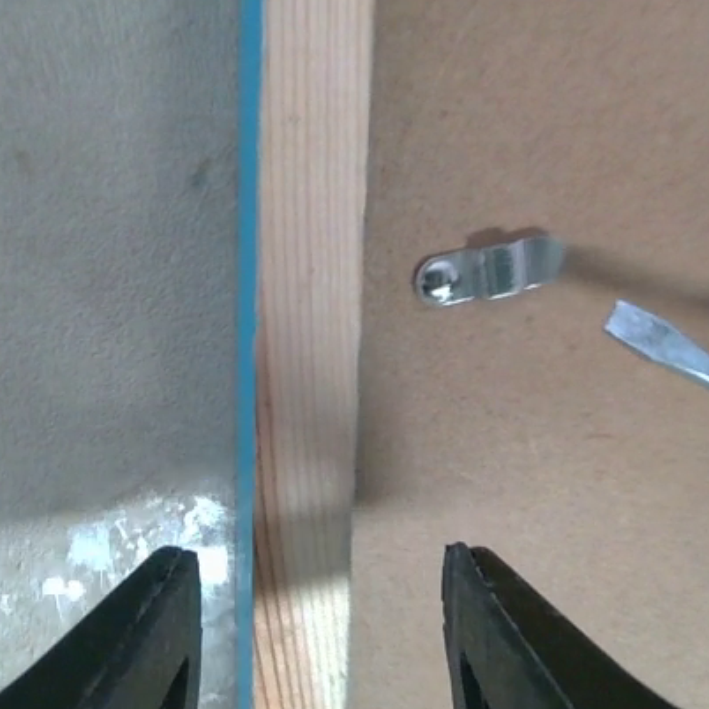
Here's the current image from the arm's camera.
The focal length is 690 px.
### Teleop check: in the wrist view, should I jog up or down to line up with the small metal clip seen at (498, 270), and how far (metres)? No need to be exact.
0.04 m up

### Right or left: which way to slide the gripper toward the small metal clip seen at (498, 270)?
Right

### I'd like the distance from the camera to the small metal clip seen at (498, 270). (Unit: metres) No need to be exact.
0.11 m

